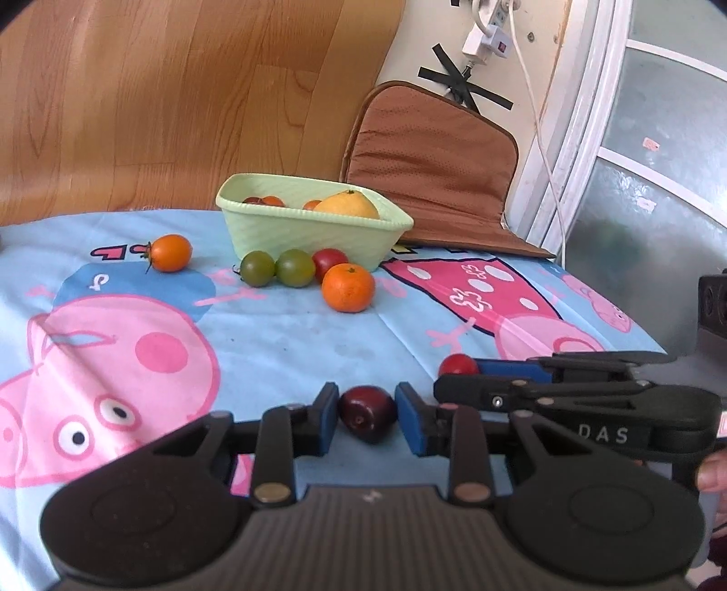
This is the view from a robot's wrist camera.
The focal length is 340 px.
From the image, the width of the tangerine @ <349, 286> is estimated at thirty-seven millimetres.
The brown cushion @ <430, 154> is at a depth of five hundred twenty-five millimetres.
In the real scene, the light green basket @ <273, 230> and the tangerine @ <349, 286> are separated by eighty-one millimetres, point to point.
